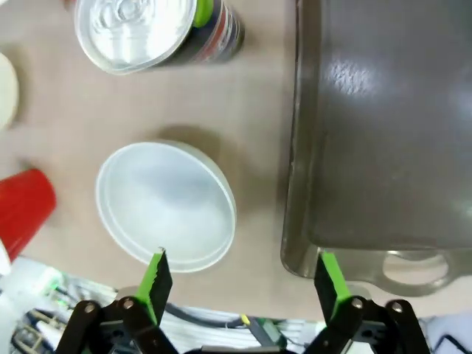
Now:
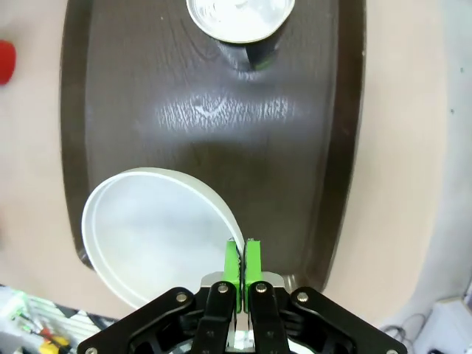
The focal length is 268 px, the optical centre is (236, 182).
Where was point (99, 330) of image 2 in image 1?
hidden
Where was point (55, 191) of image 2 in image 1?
hidden
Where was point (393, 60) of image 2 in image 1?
out of view
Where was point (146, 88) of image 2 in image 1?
[390, 40]
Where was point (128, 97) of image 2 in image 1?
[364, 43]
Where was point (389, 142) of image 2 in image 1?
out of view
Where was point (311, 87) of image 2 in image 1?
out of view
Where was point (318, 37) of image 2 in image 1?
out of view
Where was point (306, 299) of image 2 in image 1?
on the gripper
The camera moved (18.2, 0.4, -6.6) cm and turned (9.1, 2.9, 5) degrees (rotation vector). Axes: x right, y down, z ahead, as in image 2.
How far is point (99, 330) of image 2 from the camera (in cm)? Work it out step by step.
In image 1: hidden, so can't triangulate
Depth by eye: about 55.8 cm
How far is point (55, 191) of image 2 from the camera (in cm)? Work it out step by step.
In image 1: hidden, so can't triangulate
Depth by eye: about 28.4 cm
